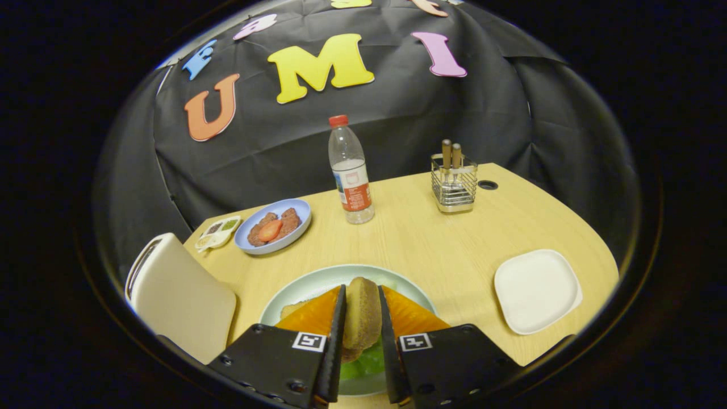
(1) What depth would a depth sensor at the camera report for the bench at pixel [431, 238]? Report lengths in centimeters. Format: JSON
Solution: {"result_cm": 29.4}
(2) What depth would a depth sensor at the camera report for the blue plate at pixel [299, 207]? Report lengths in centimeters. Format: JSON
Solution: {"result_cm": 44.9}
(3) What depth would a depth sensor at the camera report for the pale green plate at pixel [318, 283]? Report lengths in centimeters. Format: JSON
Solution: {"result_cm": 21.5}
